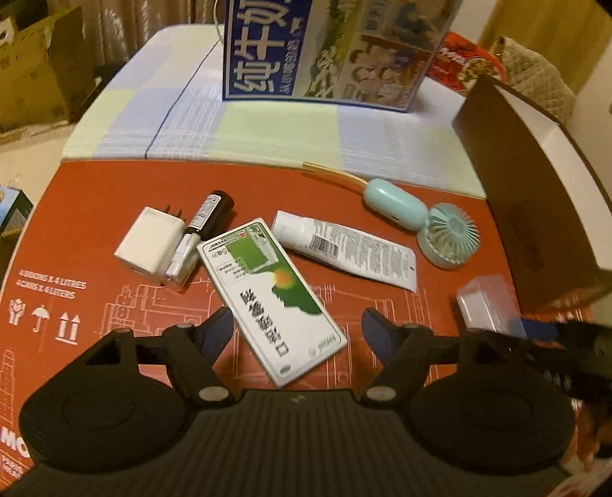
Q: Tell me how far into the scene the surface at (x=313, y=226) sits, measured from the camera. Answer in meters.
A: Estimated at 0.228 m.
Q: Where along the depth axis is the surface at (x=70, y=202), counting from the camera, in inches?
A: It's about 8.9 in away.
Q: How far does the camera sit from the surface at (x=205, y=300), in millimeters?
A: I'd estimate 208 mm.
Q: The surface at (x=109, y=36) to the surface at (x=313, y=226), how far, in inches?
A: approx 66.4 in
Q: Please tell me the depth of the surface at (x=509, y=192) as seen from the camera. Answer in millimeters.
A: The depth is 286 mm.
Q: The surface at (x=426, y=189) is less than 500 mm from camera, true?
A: yes
